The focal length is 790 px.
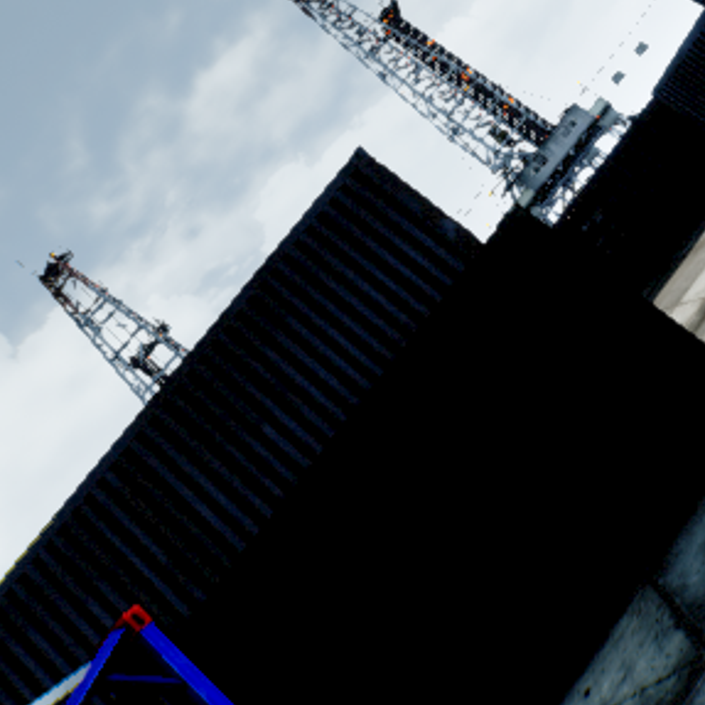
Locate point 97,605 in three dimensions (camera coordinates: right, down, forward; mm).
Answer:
(-3778, 3531, 13203)

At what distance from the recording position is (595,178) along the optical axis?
21.4 metres

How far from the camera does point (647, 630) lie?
22.2 feet

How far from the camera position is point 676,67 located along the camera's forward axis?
16186mm

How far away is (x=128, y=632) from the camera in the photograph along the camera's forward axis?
4.99 metres

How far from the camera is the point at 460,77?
201 ft

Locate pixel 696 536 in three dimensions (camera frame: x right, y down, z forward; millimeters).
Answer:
(2942, 1456, 7012)

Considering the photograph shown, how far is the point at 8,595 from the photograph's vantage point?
44.1 ft

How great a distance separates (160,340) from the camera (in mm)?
65836

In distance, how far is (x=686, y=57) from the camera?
613 inches

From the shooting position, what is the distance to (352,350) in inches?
498
